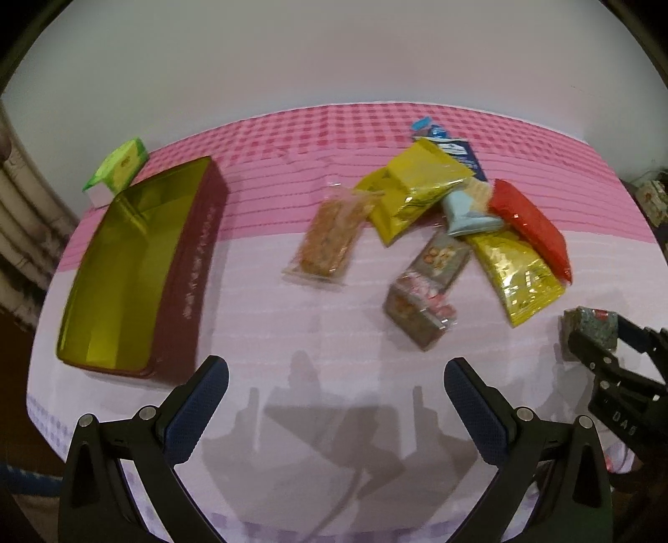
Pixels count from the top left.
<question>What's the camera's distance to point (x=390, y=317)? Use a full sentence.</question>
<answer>The depth at point (x=390, y=317) is 178 millimetres.</answer>
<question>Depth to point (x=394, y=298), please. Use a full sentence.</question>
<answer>Point (x=394, y=298) is at a depth of 162 millimetres.</answer>
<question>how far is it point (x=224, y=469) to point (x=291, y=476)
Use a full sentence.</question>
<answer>Measured in 3D, the distance from point (x=224, y=469) to point (x=291, y=476) is 50 millimetres.</answer>
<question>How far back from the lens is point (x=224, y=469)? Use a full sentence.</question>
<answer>The depth of point (x=224, y=469) is 133 millimetres.</answer>
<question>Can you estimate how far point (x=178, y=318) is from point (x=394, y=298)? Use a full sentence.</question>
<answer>In the real scene, point (x=394, y=298) and point (x=178, y=318) are separated by 154 millimetres, point to point.</answer>
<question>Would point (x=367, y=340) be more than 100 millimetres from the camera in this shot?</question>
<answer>Yes.</answer>
